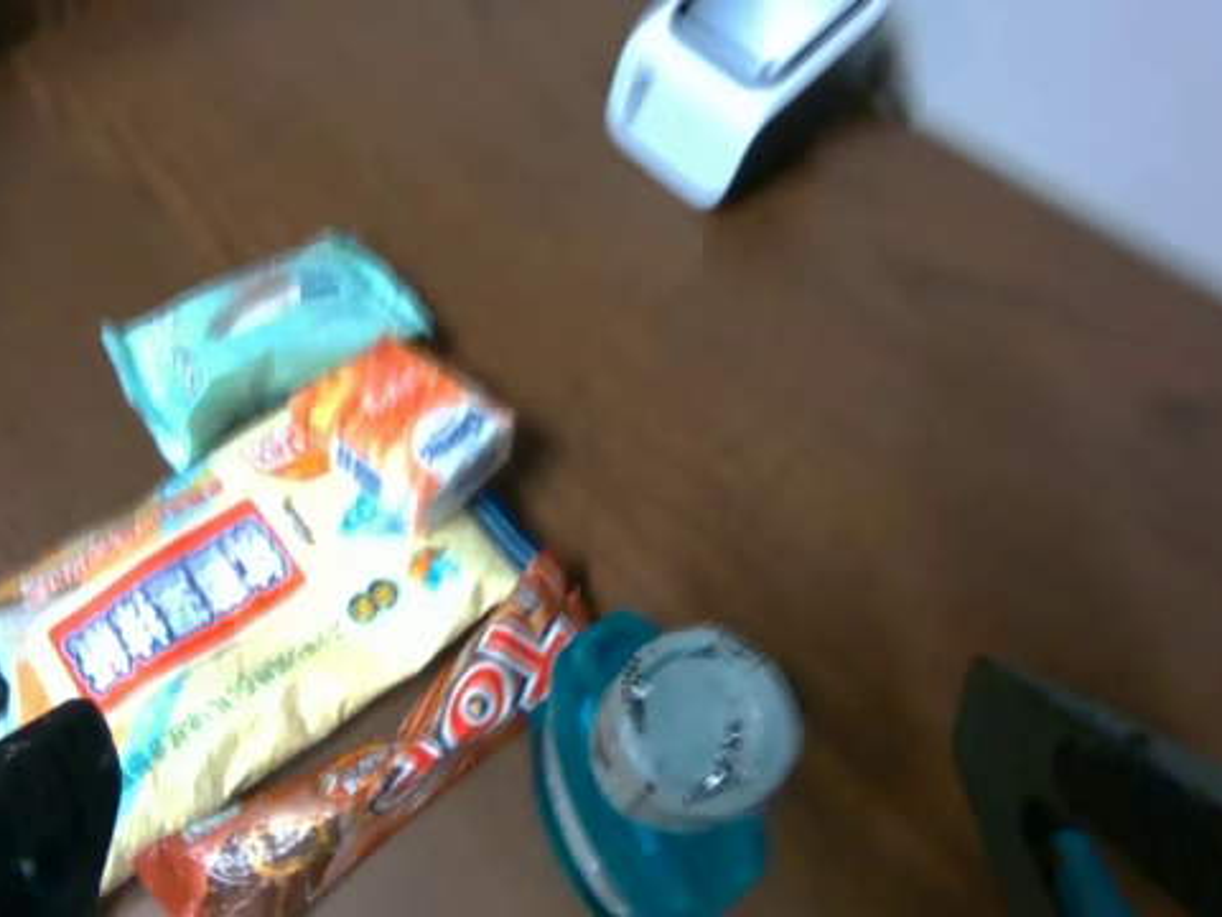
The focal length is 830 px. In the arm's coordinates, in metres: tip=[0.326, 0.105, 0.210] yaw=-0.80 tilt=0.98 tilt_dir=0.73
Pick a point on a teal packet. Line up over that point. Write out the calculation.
Teal packet: pixel (222, 352)
Spot straight below the gripper: (479, 890)
Gap right in the picture ≈ -0.111 m
Gap up in the picture ≈ 0.190 m
Picture right, in the arm's axes = (cos(yaw), sin(yaw)) = (cos(-0.80), sin(-0.80)) = (0.697, -0.717)
Picture up, in the arm's axes = (-sin(yaw), cos(yaw)) = (0.717, 0.697)
Move = gap right × picture right + gap up × picture up = -0.111 × (0.697, -0.717) + 0.190 × (0.717, 0.697) = (0.059, 0.212) m
New position = tip + move = (0.326, 0.105) + (0.059, 0.212) = (0.385, 0.317) m
Length of the move = √(0.059² + 0.212²) = 0.220 m
Lined up already (within 0.02 m)? 0.220 ≥ 0.02, so no
